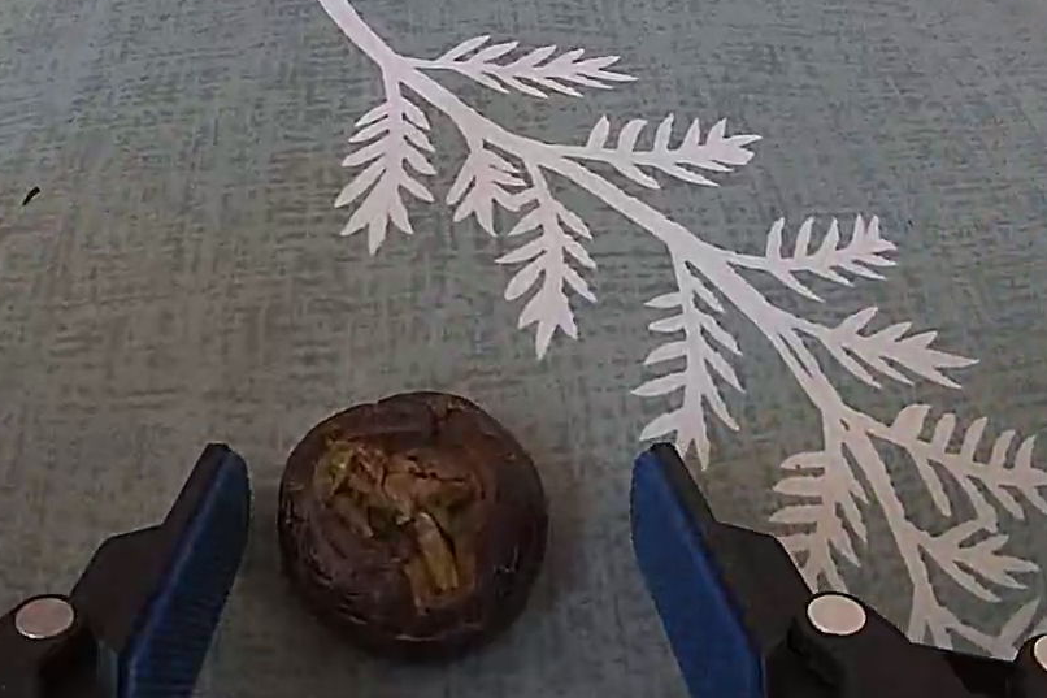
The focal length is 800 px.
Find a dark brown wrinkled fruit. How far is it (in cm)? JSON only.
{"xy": [409, 508], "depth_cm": 10.4}
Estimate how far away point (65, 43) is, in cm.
20.4
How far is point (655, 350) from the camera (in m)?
0.143
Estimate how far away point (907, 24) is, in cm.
20.6
